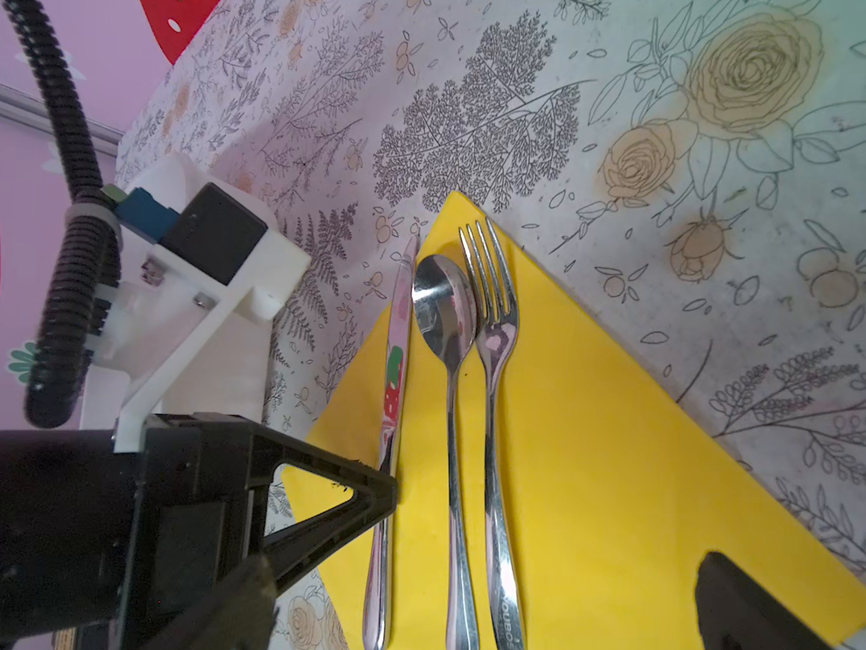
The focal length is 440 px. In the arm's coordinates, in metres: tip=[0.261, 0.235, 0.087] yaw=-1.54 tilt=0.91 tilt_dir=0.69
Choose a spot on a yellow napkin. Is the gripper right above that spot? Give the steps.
Yellow napkin: at (645, 479)
Spot straight below the gripper: (609, 523)
Error right in the picture ≈ 0.013 m
Error up in the picture ≈ 0.016 m
Picture right, in the arm's axes = (cos(yaw), sin(yaw)) = (cos(-1.54), sin(-1.54)) = (0.031, -1.000)
Picture up, in the arm's axes = (-sin(yaw), cos(yaw)) = (1.000, 0.031)
Move = error right · picture right + error up · picture up = 0.013 · (0.031, -1.000) + 0.016 · (1.000, 0.031) = (0.016, -0.013) m
Goal = tip + move = (0.261, 0.235) + (0.016, -0.013) = (0.277, 0.222) m
Distance to move = √(0.016² + (-0.013)²) = 0.021 m
Lined up (within 0.02 m)? 0.021 ≥ 0.02, so no
